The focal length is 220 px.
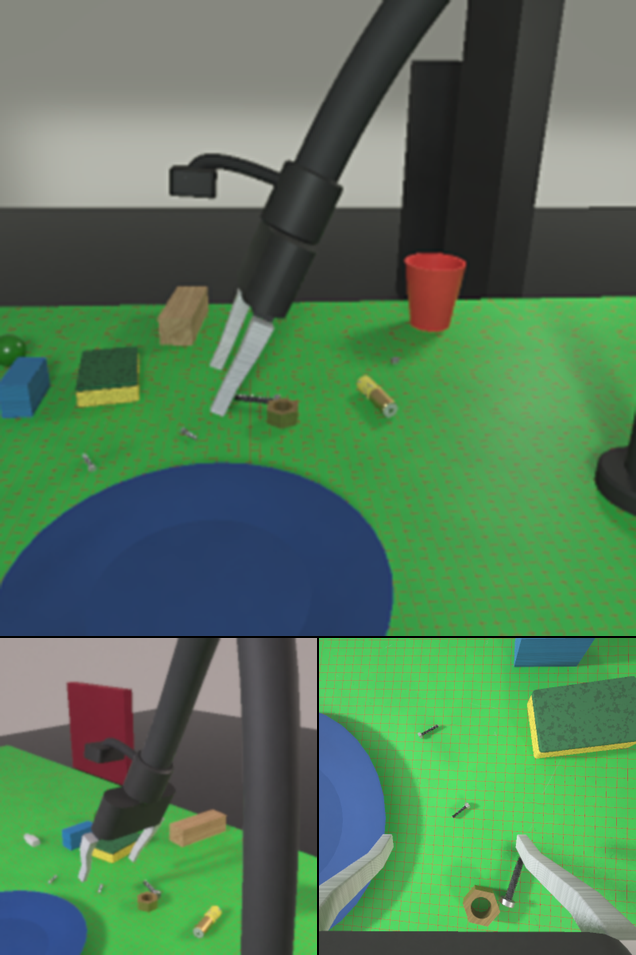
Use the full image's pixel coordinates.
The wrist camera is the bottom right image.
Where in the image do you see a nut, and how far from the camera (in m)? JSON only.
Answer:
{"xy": [478, 915], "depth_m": 0.213}

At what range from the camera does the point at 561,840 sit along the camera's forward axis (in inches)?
9.32

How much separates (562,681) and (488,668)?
0.08 metres

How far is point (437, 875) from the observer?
0.23 metres

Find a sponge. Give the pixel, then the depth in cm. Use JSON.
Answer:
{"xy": [586, 717], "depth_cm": 22.9}

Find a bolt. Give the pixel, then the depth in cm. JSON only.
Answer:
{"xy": [461, 810], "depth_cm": 23.4}

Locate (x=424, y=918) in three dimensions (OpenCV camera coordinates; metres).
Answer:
(-0.058, 0.131, 0.221)

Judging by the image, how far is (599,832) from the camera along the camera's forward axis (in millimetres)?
239

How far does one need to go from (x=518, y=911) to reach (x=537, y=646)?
269 mm

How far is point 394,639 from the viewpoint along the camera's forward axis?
10.38 inches

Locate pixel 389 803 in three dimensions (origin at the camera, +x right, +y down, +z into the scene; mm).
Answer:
(-101, 9, 236)

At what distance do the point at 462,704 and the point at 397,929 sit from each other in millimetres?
260

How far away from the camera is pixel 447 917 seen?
0.22 metres

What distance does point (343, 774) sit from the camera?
0.23m

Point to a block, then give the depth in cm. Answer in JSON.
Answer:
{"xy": [553, 641], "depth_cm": 22.9}

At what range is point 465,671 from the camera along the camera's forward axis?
26.0 cm

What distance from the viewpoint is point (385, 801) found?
0.776ft
